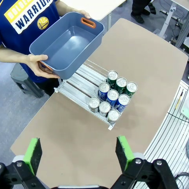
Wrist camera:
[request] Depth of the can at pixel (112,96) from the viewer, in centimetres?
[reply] 60.9 centimetres
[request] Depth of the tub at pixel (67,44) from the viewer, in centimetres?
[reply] 62.3 centimetres
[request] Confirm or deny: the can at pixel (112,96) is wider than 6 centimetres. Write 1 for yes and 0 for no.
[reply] 0
